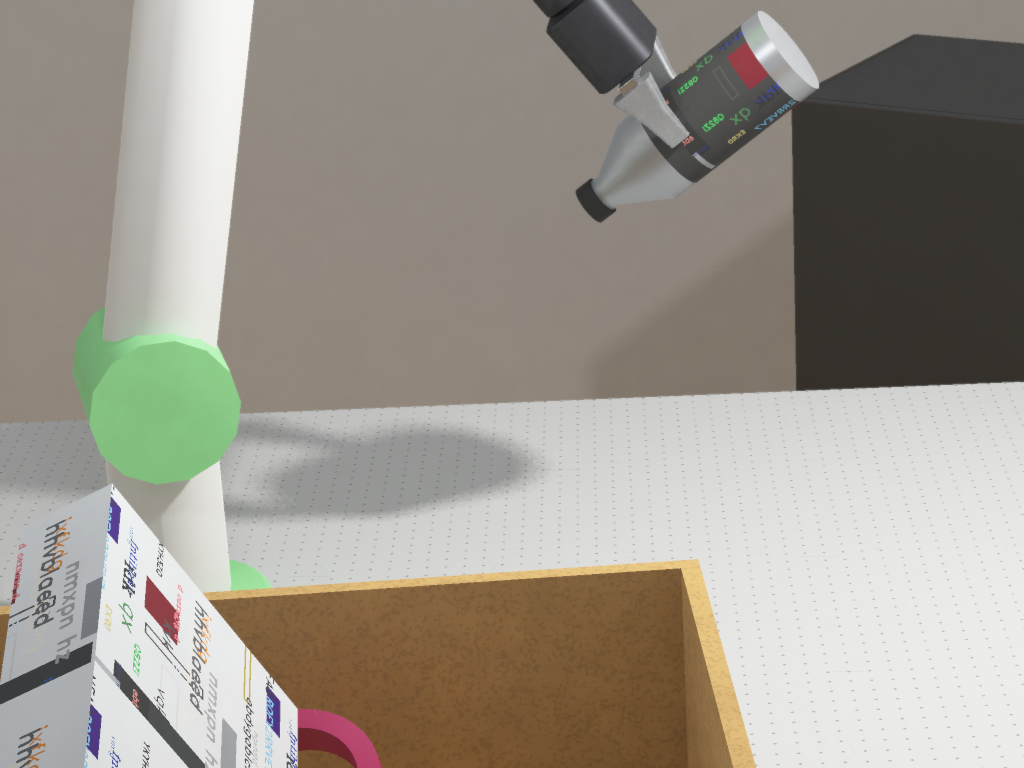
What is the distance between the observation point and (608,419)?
2328 millimetres

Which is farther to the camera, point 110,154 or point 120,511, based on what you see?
point 110,154

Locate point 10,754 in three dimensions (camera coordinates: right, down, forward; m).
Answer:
(-0.241, 0.178, 1.308)

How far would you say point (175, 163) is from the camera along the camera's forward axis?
5.943 ft

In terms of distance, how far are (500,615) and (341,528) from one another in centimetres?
52.5

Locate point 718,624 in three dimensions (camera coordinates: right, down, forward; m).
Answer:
(0.147, 0.171, 1.939)

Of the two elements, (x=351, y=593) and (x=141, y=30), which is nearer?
(x=351, y=593)

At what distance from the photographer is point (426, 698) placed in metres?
1.645

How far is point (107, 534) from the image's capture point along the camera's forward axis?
4.628 ft

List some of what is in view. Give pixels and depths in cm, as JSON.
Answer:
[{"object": "bottle", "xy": [711, 116], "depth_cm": 189.5}]

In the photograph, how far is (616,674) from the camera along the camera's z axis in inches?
64.78

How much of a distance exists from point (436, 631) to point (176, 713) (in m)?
0.270

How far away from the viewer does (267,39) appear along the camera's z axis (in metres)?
4.075

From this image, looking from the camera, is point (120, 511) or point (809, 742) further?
point (809, 742)

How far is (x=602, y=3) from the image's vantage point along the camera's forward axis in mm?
1870

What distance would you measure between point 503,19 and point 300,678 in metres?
2.614

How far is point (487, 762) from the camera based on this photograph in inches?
65.42

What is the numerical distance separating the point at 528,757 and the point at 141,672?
0.358 meters
